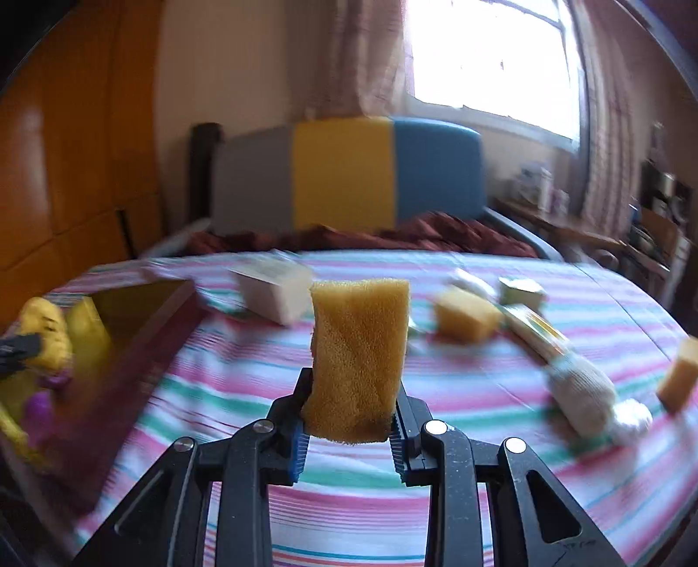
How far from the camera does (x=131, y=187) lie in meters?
0.922

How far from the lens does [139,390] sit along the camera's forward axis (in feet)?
0.542

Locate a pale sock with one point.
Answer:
(582, 392)

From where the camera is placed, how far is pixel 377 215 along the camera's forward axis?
0.946 m

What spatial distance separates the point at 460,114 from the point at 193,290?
1.421m

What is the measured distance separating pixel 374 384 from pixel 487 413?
0.147 m

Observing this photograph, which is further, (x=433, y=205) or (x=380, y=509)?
(x=433, y=205)

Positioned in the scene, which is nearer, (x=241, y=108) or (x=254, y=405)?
(x=254, y=405)

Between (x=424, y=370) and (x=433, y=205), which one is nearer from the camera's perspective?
(x=424, y=370)

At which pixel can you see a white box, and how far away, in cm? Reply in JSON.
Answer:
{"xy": [274, 292], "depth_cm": 26.4}

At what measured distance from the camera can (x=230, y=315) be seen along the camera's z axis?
0.308 meters

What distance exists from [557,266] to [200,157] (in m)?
1.382

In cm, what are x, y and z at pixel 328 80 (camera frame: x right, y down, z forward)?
(-8.2, -97.0, 85.6)

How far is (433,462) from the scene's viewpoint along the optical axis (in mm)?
68

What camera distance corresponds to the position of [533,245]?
24.50 inches

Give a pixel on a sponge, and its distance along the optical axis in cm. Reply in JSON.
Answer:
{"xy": [360, 357], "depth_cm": 9.1}

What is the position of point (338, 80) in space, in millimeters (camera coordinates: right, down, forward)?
(-36, -947, 834)

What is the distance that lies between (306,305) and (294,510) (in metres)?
0.208

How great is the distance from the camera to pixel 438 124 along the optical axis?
836 millimetres

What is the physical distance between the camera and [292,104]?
3.216 ft
